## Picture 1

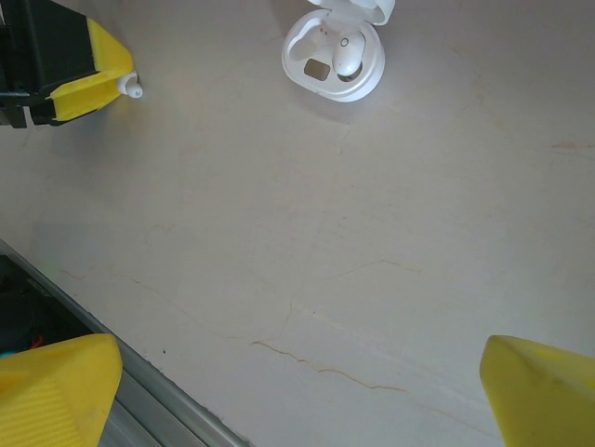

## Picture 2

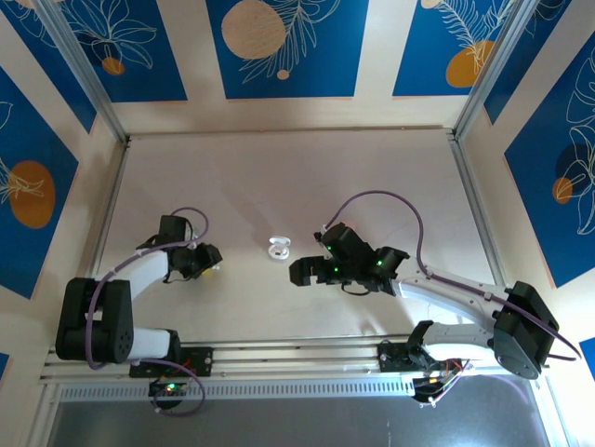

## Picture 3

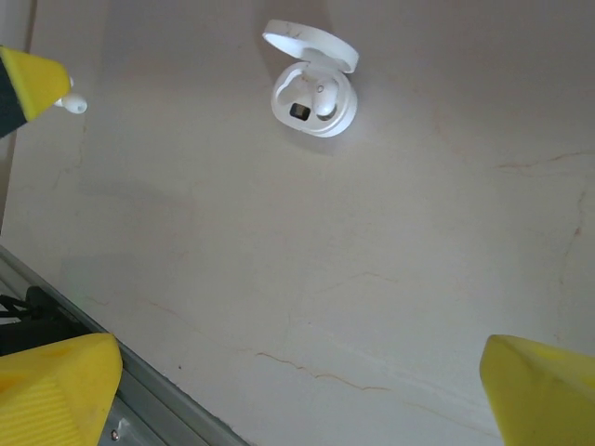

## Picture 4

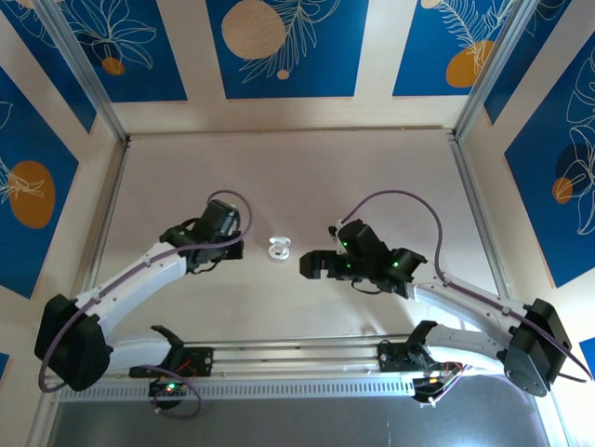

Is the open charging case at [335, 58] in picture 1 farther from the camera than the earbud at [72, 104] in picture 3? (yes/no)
No
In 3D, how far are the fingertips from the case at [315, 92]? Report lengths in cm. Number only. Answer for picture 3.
16
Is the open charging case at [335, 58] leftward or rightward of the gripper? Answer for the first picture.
right
